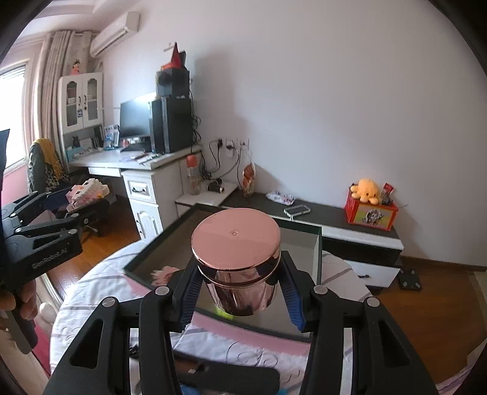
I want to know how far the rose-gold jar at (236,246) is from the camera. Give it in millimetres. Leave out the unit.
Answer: 87
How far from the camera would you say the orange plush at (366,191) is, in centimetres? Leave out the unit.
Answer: 90.3
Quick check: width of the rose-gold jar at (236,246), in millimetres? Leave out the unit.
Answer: 38
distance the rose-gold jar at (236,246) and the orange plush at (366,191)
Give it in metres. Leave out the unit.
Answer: 1.101
